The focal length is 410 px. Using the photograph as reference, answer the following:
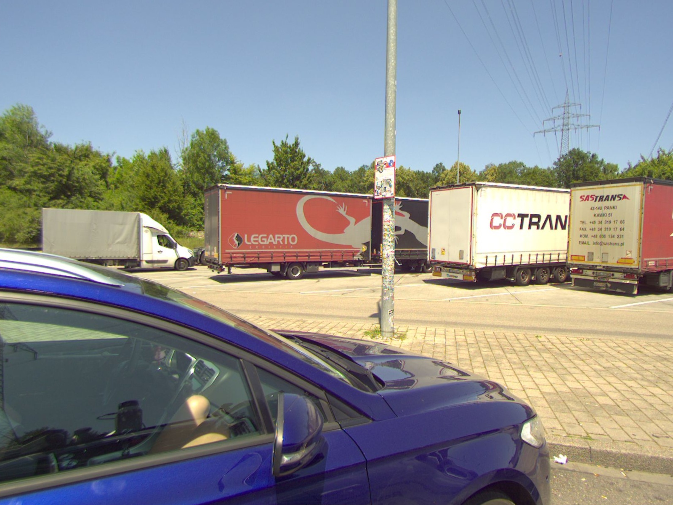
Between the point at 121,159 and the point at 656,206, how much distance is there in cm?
4627

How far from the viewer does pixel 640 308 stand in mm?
11420

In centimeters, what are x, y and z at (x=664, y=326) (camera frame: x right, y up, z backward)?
(670, -144, -850)

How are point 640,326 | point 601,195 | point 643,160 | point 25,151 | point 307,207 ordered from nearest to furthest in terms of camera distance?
point 640,326
point 601,195
point 307,207
point 25,151
point 643,160

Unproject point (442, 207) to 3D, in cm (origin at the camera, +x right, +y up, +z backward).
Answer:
(435, 177, -1708)

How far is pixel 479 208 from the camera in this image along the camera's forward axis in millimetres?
16016

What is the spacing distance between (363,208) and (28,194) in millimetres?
32346

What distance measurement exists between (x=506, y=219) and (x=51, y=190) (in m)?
37.0

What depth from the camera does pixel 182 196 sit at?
127ft

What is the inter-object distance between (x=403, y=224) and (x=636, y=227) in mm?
10482

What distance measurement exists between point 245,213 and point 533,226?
12.3 meters

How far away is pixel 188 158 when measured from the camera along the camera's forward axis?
4053cm

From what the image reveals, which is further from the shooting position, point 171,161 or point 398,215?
point 171,161

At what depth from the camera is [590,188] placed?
15624 millimetres

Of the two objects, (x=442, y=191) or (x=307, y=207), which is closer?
(x=442, y=191)

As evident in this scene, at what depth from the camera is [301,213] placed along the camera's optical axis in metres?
19.3

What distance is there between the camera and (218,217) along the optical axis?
679 inches

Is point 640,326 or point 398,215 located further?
point 398,215

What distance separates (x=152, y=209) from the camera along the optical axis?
32.7 metres

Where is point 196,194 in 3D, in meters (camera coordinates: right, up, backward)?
(-13.93, 5.55, -41.08)

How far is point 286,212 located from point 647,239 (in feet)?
45.8

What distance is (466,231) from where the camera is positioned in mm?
15911

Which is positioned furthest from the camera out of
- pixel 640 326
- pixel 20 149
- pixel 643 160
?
pixel 20 149
